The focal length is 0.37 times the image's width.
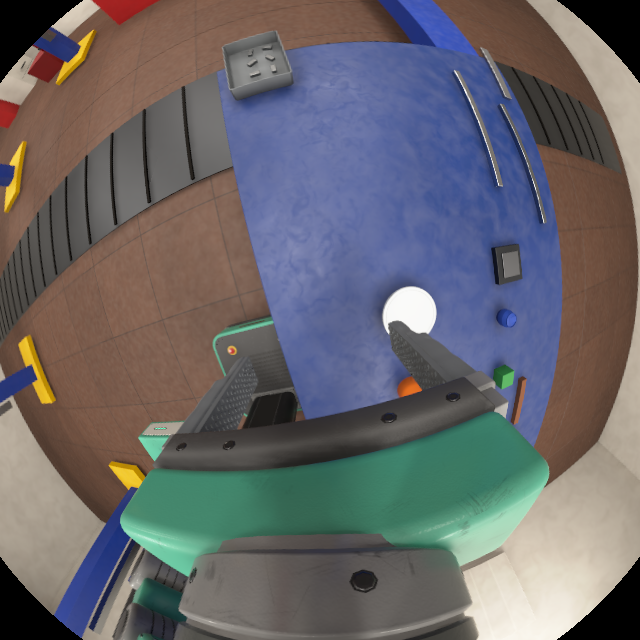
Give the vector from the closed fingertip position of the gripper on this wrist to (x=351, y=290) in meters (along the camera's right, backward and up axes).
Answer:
(0.063, -0.294, 0.086)

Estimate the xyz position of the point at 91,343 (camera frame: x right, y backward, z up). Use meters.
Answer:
(-2.000, -1.416, -0.206)

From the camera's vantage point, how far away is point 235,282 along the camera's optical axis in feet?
4.285

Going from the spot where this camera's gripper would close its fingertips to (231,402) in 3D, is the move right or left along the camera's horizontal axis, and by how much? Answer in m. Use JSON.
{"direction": "left", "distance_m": 0.054}

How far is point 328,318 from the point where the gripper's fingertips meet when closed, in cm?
31.1

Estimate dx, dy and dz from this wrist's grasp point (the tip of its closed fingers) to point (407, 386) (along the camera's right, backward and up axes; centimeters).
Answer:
(19.3, -31.0, -12.1)

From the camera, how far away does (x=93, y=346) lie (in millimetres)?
1422

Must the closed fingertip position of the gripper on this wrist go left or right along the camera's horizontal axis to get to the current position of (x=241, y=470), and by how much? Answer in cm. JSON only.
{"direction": "left", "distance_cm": 2.2}

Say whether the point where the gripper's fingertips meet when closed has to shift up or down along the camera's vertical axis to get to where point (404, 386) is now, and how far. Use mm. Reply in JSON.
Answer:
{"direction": "down", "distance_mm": 123}

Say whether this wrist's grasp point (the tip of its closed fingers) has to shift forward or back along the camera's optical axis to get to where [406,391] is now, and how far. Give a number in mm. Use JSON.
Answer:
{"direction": "forward", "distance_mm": 304}

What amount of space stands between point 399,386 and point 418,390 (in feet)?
0.184

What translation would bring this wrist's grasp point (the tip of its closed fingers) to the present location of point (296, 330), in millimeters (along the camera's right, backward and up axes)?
(-50, -315, 5)

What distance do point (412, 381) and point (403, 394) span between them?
0.036 meters

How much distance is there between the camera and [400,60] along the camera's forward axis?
1.062ft

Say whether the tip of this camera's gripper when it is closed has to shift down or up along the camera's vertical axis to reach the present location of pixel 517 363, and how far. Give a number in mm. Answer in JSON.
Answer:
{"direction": "down", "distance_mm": 100}

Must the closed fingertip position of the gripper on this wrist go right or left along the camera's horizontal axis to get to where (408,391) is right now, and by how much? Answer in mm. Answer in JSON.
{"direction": "right", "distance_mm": 193}

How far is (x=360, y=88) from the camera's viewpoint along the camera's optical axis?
14.11 inches

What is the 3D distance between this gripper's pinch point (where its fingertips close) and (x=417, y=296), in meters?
0.327

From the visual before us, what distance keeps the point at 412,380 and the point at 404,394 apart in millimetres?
39

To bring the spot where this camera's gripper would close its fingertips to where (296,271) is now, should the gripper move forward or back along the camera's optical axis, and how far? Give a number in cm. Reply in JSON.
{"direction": "forward", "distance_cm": 28.5}
